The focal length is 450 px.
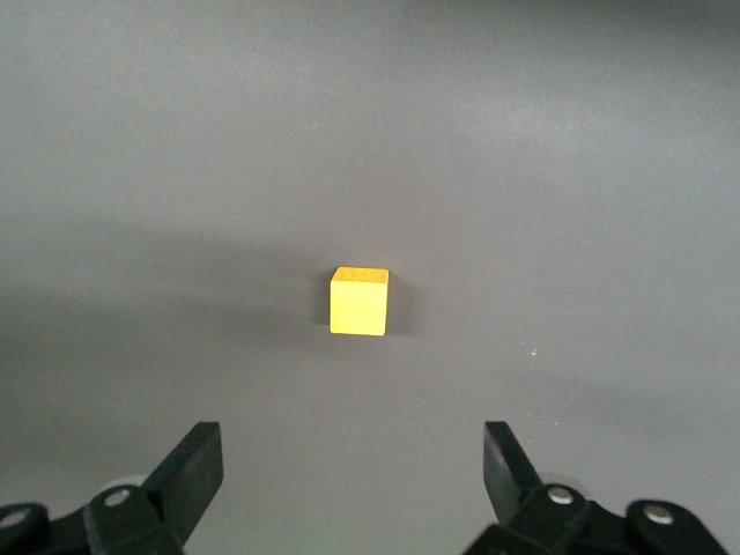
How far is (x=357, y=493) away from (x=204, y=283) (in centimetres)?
29.4

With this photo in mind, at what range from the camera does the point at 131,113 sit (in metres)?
0.412

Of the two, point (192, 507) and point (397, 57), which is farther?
point (397, 57)

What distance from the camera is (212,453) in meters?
0.145

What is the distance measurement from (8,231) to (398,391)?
431 millimetres

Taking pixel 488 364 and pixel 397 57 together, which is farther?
pixel 488 364

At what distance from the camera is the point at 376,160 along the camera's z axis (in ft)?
1.355

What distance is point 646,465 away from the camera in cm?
48.8

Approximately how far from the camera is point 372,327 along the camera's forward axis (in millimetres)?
407

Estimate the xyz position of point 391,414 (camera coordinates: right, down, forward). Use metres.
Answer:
(0.020, 0.147, 0.485)

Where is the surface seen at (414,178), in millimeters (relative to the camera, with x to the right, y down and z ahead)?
(38, -93, 416)

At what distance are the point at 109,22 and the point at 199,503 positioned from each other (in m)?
0.431

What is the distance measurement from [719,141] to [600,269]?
0.149 metres

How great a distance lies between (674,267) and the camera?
427 millimetres

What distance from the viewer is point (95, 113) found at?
1.356 ft

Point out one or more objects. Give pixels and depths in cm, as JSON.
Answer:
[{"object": "block", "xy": [360, 301], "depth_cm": 40.0}]

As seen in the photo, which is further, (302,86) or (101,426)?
(101,426)

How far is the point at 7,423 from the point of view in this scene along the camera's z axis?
510mm
